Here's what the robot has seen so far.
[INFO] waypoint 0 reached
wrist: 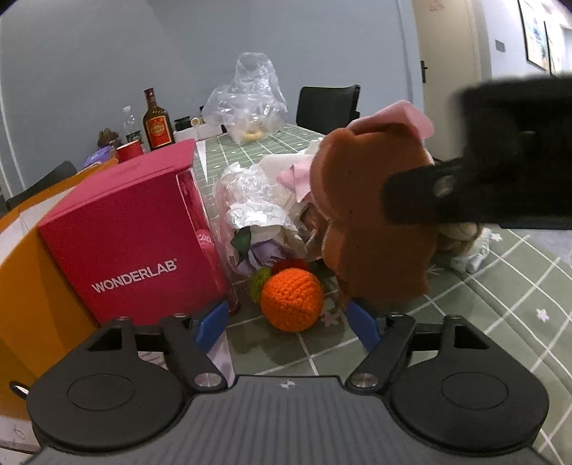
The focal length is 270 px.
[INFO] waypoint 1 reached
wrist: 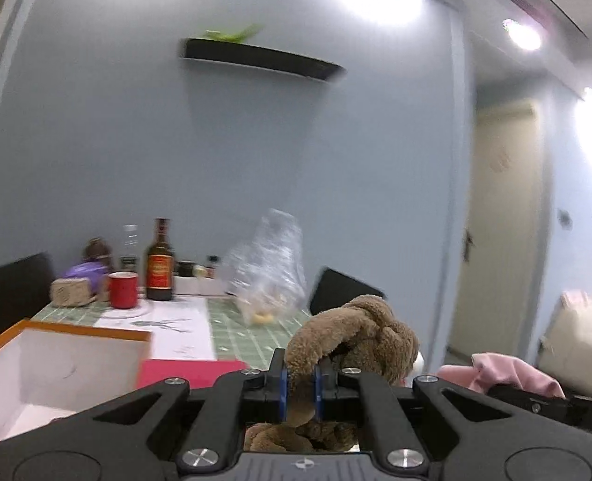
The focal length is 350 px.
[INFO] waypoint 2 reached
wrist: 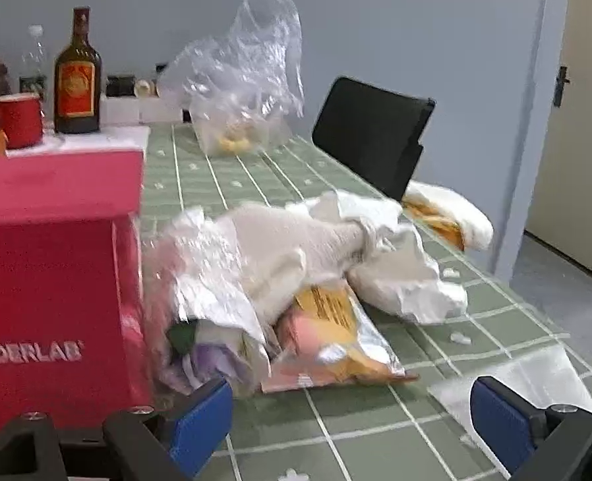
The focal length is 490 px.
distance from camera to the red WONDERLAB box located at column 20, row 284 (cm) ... 16.3
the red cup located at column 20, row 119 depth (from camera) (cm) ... 72.0
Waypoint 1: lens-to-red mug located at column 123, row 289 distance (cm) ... 83.7
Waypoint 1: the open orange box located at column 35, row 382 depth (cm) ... 37.0
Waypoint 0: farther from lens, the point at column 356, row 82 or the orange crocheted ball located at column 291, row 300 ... point at column 356, row 82
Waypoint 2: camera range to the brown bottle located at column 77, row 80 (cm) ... 82.5
